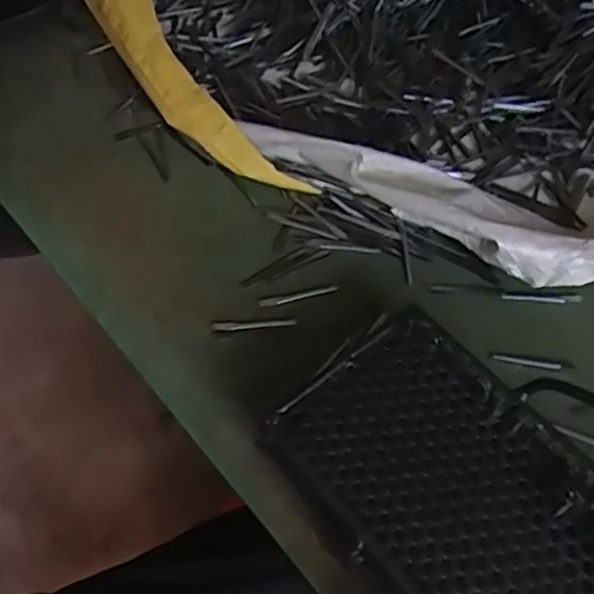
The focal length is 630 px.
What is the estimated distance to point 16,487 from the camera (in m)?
1.06

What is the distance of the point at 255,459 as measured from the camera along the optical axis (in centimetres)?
47.2

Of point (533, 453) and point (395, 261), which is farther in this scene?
point (395, 261)

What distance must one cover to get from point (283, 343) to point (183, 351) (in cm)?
8.2

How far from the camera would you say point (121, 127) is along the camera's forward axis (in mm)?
658

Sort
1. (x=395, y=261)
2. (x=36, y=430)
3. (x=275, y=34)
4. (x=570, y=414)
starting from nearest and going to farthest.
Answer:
(x=570, y=414)
(x=395, y=261)
(x=275, y=34)
(x=36, y=430)

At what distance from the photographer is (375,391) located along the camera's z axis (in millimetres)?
423

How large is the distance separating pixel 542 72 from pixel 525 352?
31.5 centimetres

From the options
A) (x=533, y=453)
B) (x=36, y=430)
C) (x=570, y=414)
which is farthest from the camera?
(x=36, y=430)

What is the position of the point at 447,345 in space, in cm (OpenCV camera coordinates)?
(10.4, 3.3, 43.5)

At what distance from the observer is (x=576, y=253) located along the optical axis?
18.82 inches

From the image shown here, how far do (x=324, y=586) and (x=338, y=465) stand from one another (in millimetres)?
88

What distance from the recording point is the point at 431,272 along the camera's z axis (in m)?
0.55

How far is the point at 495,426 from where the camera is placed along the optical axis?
0.42 m

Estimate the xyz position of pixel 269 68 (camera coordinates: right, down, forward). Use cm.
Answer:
(-3.0, -24.6, 68.3)

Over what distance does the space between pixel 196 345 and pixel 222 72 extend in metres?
0.32

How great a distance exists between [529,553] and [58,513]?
0.86 meters

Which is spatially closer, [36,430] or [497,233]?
[497,233]

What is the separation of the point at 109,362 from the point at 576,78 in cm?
88.0

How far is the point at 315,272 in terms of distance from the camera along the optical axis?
55.4 centimetres

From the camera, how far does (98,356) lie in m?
1.17

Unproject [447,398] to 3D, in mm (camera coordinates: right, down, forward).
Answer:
(102, 69, 426)

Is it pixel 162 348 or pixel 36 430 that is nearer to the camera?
pixel 162 348
